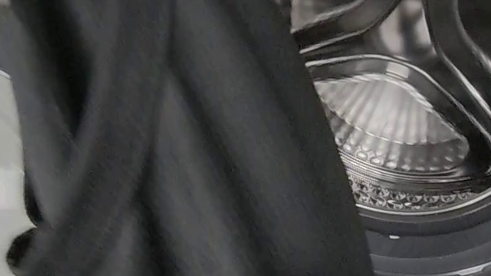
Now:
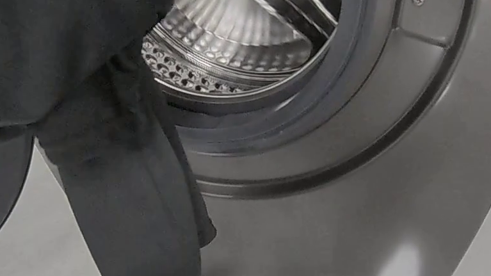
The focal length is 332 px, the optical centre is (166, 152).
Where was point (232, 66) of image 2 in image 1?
[388, 167]
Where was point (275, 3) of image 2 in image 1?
[433, 97]
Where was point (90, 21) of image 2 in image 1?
moved
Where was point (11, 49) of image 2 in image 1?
moved
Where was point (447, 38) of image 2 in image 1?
out of view
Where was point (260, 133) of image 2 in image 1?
[458, 268]
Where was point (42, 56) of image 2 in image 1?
moved
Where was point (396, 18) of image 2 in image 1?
out of view
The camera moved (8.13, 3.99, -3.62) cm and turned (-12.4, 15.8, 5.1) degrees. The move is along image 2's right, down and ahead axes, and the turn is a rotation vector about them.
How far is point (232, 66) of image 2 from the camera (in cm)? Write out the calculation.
In image 1: (388, 167)
Lens distortion: too large to triangulate
Estimated depth ≈ 57.4 cm
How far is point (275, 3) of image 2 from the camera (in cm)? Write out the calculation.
In image 1: (433, 97)
Lens distortion: too large to triangulate
Estimated depth ≈ 48.8 cm
